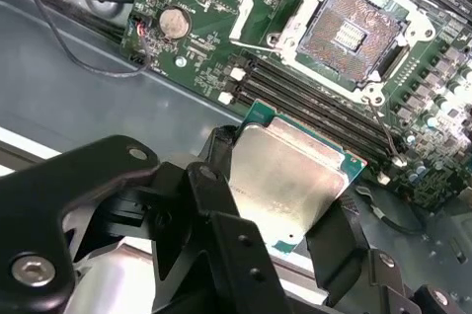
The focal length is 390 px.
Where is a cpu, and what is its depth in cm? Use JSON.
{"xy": [286, 176], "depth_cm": 14.6}
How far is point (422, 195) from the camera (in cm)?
35.0
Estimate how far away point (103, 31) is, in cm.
29.3
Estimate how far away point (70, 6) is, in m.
0.284
